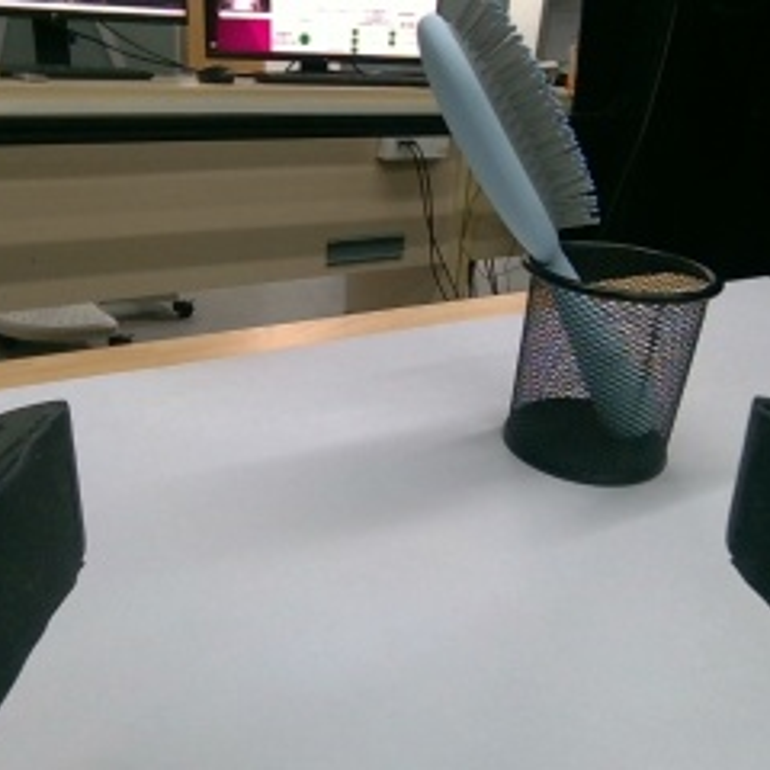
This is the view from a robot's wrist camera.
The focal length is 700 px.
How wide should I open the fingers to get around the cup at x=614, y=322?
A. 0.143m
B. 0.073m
B.
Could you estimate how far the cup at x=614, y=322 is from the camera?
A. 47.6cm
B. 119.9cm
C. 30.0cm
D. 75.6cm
C.
